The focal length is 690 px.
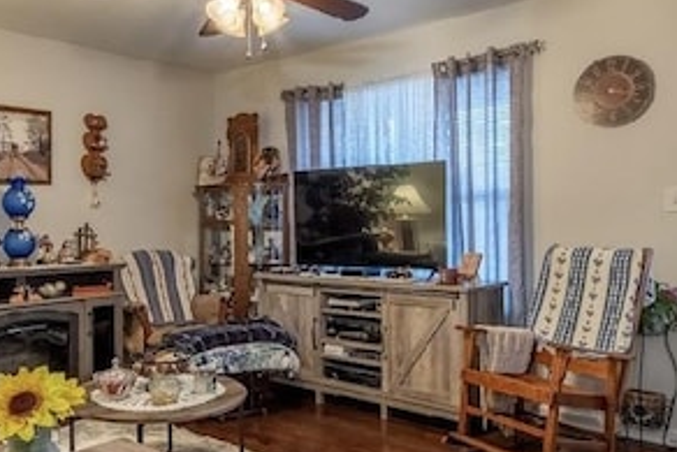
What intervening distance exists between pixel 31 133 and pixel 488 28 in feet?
9.65

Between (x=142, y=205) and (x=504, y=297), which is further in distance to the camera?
(x=142, y=205)

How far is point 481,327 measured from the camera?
3.53 m

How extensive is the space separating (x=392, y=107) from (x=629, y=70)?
1.40 meters

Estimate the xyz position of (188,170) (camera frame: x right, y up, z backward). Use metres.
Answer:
(-1.21, 0.45, -5.40)

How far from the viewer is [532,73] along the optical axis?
161 inches

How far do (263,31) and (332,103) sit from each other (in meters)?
2.08

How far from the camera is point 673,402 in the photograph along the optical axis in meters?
3.73

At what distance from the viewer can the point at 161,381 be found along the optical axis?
9.14 ft

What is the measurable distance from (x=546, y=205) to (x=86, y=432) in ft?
9.38

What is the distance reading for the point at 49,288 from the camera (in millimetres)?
4006

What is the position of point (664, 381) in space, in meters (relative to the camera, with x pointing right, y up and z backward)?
(1.61, -0.78, -3.77)

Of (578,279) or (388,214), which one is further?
(388,214)

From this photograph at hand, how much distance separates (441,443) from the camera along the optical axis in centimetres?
367

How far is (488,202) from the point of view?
168 inches

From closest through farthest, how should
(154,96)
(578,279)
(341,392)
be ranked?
(578,279)
(341,392)
(154,96)

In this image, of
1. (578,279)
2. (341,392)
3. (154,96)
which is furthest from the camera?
(154,96)

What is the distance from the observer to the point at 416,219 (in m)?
4.30

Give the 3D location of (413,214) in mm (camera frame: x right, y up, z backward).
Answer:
(432, 73, -4303)

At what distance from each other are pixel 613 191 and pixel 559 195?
274 millimetres

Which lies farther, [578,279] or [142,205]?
[142,205]

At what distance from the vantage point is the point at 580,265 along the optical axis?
3.66 m

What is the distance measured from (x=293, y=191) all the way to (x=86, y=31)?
1740 mm
